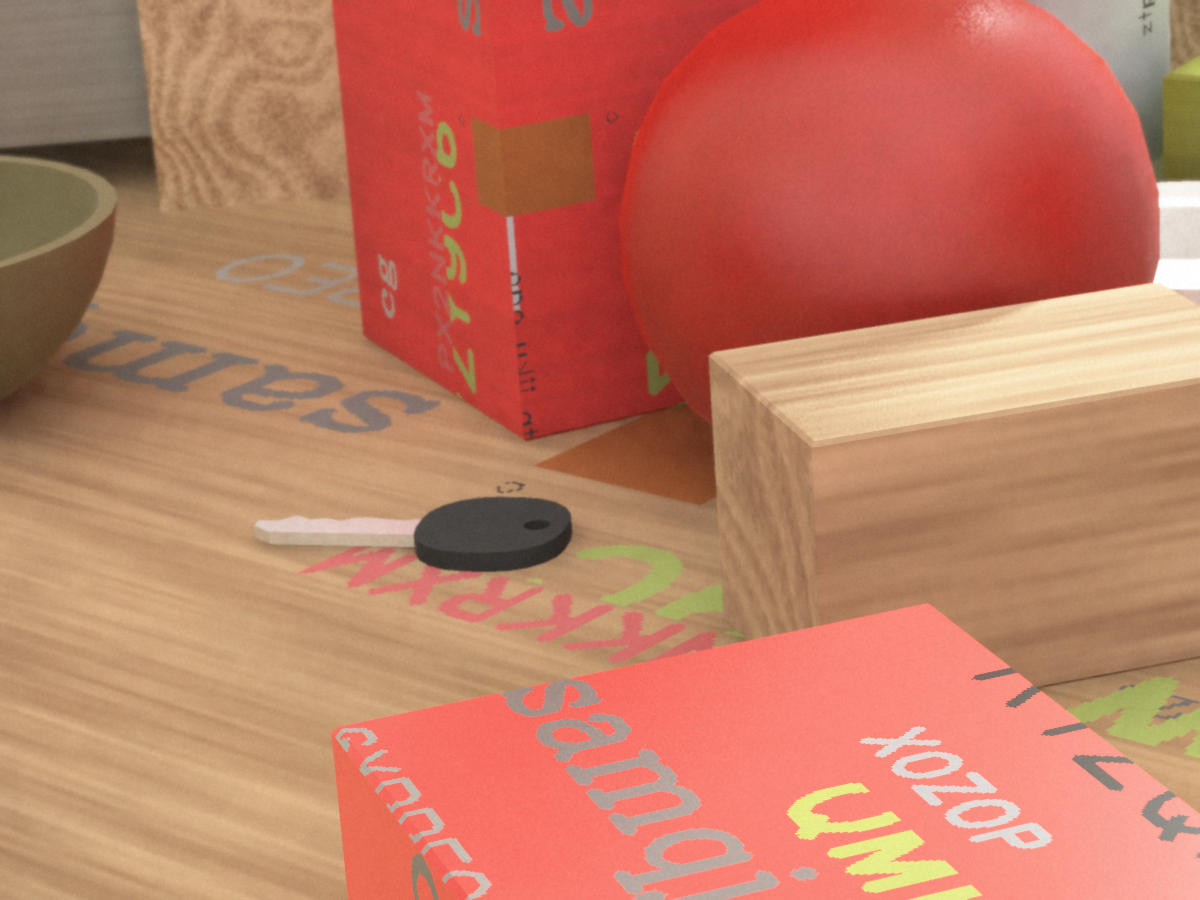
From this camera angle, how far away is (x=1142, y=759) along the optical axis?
0.42m

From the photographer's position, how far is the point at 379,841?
365 mm

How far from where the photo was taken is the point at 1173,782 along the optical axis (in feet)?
1.35

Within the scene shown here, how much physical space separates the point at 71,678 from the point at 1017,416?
135 millimetres

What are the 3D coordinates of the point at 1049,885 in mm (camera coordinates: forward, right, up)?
(331, 44, -42)

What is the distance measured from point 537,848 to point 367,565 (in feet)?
0.51

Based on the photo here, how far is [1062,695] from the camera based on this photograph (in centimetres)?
43.7

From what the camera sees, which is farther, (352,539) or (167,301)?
(167,301)

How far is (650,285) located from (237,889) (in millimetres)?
132

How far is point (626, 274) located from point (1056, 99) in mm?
70

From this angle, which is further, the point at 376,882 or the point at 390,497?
the point at 390,497

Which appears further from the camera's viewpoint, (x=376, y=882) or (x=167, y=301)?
(x=167, y=301)

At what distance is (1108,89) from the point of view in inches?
19.41

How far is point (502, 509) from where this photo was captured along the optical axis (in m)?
0.51

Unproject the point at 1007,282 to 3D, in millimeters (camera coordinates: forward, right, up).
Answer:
(475, 57, 23)

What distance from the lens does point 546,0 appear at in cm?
52.2

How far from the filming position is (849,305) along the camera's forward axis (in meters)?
0.47
